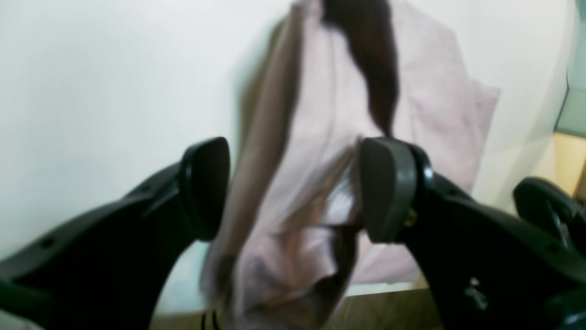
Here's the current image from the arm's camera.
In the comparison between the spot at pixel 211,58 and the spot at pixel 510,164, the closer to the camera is the spot at pixel 211,58.
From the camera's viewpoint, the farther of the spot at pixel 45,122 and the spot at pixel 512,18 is the spot at pixel 512,18.
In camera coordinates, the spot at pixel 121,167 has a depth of 0.112 metres.
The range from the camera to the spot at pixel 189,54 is 0.114 metres.
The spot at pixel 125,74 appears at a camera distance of 0.104 metres.
